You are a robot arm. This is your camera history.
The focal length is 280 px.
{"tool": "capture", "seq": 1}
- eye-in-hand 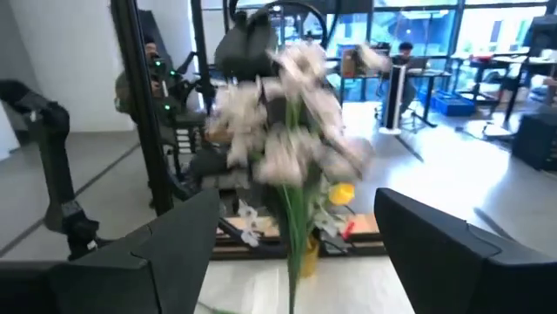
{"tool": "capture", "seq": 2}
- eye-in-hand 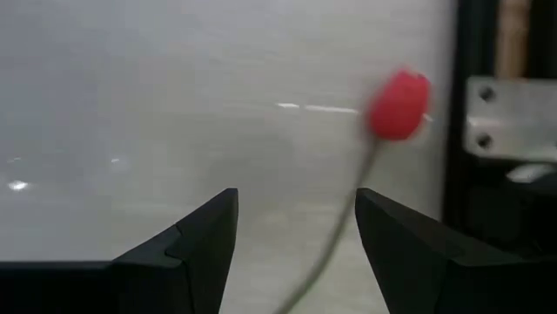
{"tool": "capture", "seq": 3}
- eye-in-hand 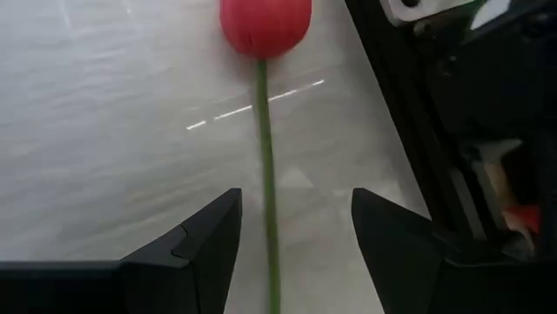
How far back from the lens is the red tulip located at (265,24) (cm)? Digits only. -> 9.9
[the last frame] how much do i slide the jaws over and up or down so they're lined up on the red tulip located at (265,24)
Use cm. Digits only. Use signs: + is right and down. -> [-1.5, -6.3]
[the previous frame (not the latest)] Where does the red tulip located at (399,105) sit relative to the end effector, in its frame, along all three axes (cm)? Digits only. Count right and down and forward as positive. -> [6.9, -2.1, 8.8]
